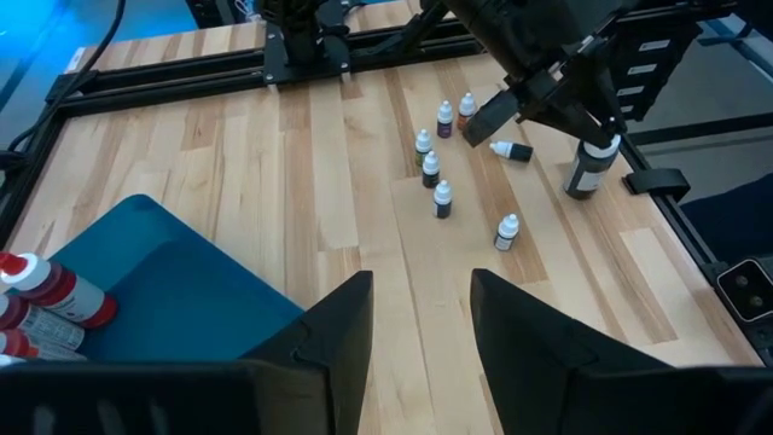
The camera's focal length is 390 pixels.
Does the tall red bottle at (46, 283) sit sideways between the small white-capped bottle at (509, 228) and the image's left edge? -> yes
To set a cup at the far left of the pair in the image, next to which object should it go, the small white-capped bottle at (509, 228) or the tall red bottle at (46, 283)? -> the tall red bottle
